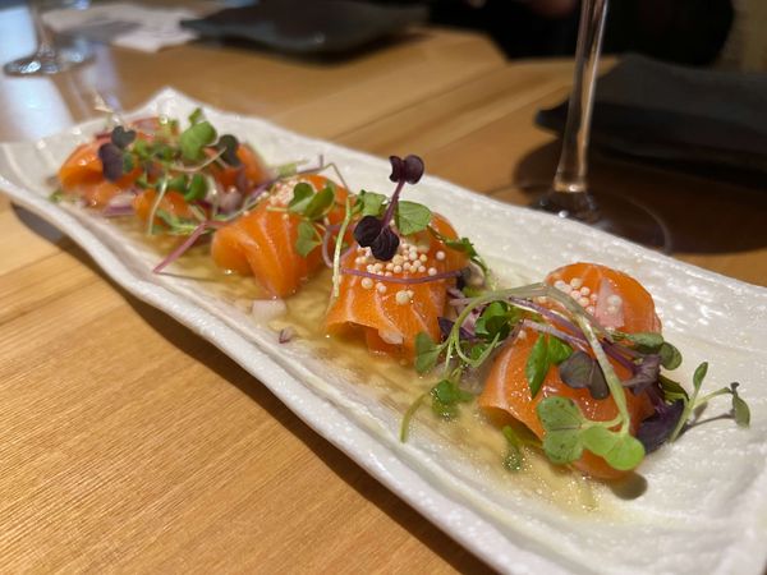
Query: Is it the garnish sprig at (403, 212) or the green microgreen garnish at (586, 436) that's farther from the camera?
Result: the garnish sprig
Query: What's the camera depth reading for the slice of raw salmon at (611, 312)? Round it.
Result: 26 centimetres
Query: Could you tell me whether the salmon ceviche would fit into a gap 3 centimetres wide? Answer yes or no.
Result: no
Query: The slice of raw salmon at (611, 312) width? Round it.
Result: 4 centimetres
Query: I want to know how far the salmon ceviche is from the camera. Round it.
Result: 28 centimetres
